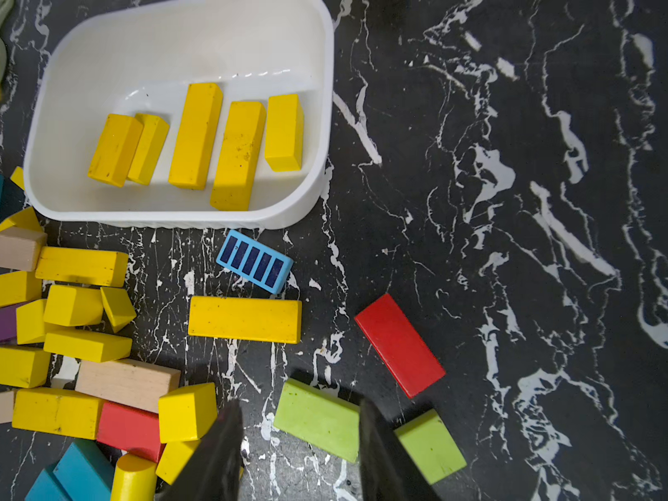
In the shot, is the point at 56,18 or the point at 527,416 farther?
the point at 56,18

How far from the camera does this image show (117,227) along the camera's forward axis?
0.250 metres

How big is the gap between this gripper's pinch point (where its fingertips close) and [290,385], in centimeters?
11.3

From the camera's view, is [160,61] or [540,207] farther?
[160,61]

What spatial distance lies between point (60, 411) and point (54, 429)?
15 millimetres

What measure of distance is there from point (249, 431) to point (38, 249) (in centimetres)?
25.2

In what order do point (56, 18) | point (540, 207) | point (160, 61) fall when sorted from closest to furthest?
point (540, 207) → point (160, 61) → point (56, 18)

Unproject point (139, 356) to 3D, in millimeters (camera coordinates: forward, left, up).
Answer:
(228, 173, -87)

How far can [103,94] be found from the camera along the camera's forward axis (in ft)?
0.811

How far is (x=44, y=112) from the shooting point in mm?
206

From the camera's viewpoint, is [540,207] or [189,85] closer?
[540,207]

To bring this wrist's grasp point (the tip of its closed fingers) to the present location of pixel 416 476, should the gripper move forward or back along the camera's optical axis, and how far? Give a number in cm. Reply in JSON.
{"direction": "back", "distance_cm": 2.8}

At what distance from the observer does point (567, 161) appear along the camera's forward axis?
222 mm

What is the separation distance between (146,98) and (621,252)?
410mm

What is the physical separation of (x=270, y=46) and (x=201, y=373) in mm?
263

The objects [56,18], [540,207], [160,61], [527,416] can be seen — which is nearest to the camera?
[527,416]

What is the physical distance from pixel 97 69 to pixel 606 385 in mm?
450

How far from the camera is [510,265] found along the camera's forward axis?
0.701ft

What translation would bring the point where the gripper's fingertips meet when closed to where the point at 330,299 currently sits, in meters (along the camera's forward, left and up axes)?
(0.127, -0.007, 0.015)

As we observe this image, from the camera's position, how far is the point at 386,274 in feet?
0.723

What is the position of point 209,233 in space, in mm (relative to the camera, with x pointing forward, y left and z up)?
(240, 112, 14)

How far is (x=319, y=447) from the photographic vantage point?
8.01 inches

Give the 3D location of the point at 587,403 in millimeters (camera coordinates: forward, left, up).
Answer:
(196, -157, -89)

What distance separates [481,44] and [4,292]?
480mm

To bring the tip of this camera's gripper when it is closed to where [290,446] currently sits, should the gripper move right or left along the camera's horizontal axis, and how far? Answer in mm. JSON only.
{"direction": "left", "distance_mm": 22}

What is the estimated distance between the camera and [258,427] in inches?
8.25

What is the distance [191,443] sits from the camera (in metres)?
0.195
